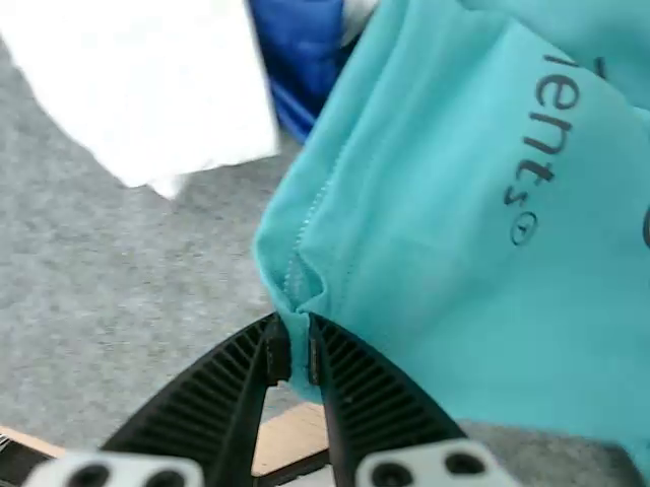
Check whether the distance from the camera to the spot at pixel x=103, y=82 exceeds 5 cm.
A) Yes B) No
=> A
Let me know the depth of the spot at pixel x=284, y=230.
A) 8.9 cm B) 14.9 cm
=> B
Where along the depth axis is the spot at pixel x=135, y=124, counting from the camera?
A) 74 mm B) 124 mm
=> B
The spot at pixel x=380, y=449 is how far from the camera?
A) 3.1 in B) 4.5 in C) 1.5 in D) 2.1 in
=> A
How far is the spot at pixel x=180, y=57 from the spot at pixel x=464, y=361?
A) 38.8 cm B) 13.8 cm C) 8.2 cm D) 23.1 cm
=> B
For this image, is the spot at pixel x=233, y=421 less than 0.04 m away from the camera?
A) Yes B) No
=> B
